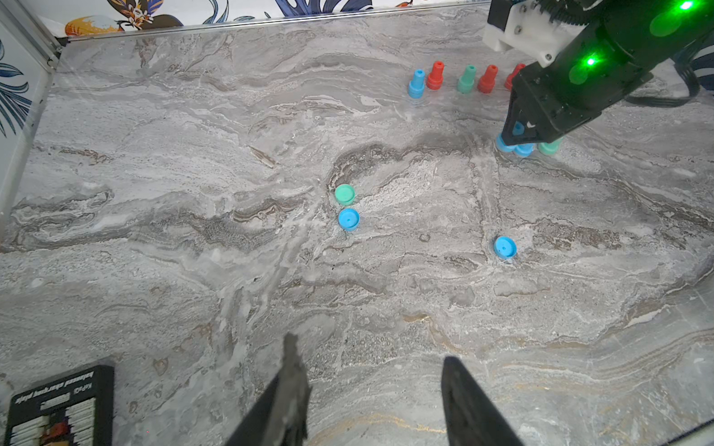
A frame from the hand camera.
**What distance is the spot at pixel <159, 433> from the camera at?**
~11.3 inches.

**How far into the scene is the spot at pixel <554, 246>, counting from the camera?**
~14.8 inches.

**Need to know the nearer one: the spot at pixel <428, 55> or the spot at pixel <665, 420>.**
The spot at pixel <665, 420>.

